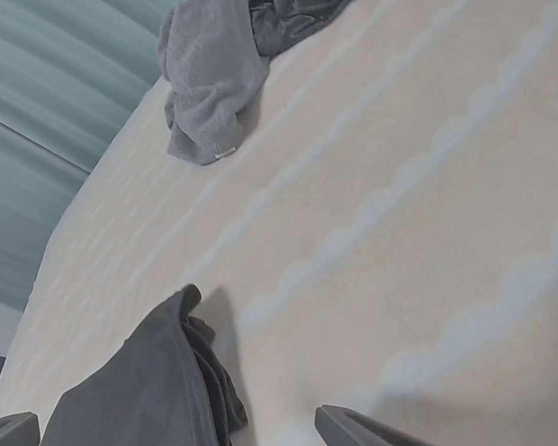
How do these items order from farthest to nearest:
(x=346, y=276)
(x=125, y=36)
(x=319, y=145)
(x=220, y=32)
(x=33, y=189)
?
(x=33, y=189) → (x=125, y=36) → (x=220, y=32) → (x=319, y=145) → (x=346, y=276)

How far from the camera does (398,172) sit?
0.554 feet

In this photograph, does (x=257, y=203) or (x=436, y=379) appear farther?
(x=257, y=203)

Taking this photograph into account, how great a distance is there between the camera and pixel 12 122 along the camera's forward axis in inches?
43.91

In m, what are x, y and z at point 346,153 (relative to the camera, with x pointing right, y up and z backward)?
(0.044, 0.044, -0.202)

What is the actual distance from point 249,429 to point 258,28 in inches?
15.37

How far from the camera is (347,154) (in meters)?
0.20

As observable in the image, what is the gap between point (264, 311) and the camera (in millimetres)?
177

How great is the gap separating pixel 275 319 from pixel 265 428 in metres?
0.06

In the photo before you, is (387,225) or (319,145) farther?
(319,145)

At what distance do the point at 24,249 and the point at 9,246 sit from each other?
0.11 m

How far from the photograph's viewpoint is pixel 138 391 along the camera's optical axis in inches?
6.79

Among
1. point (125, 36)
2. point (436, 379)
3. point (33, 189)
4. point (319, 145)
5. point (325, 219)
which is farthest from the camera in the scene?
point (33, 189)

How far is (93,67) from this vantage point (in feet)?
3.79

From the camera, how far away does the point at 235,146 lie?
0.30m

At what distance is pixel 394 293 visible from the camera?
0.450 ft

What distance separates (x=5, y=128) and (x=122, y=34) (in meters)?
0.78

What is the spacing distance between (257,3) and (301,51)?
9.3 cm

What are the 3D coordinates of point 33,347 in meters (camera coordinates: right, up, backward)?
(-0.529, -0.276, -0.485)

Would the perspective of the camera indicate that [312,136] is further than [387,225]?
Yes

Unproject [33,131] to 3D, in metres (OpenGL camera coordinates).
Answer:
(-1.199, 0.524, -1.191)

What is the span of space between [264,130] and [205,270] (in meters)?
0.14

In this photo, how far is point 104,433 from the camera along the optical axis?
0.17 metres
